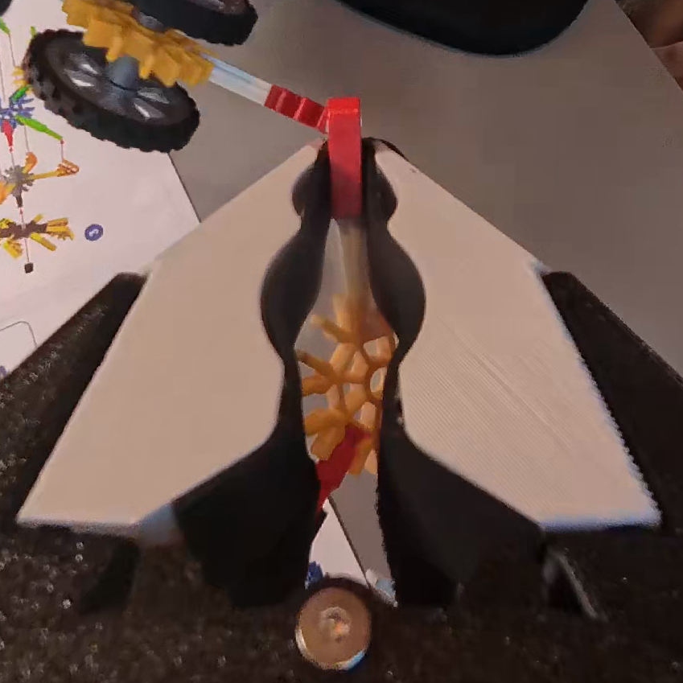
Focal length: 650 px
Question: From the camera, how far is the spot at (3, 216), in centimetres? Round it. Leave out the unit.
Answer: 24

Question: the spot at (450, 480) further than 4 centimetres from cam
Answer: yep

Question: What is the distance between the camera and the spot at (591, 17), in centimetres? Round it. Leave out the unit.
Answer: 26

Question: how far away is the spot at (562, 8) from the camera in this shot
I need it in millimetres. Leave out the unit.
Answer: 245

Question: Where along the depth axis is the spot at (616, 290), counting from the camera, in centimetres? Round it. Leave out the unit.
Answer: 23

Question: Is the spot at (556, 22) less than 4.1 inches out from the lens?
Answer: nope

